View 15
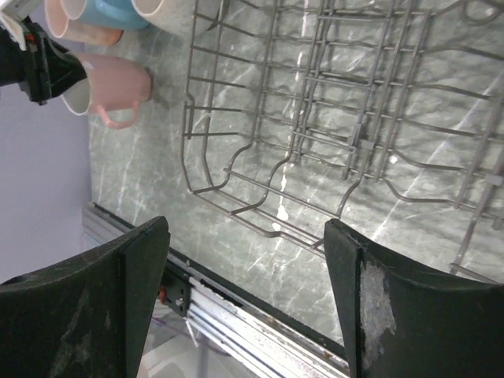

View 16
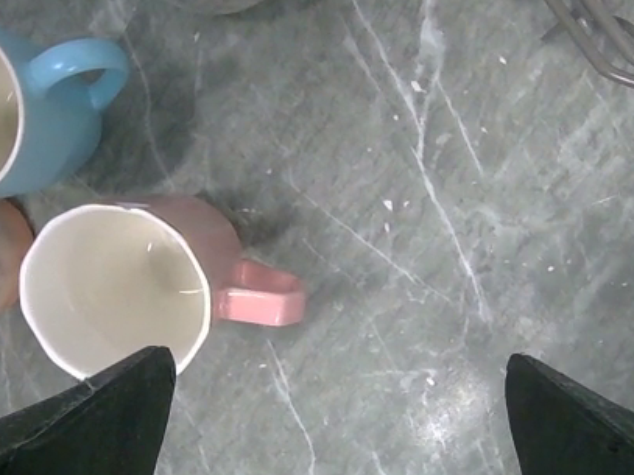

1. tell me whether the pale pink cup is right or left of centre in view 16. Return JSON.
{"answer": "left"}
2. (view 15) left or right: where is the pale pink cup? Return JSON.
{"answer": "left"}
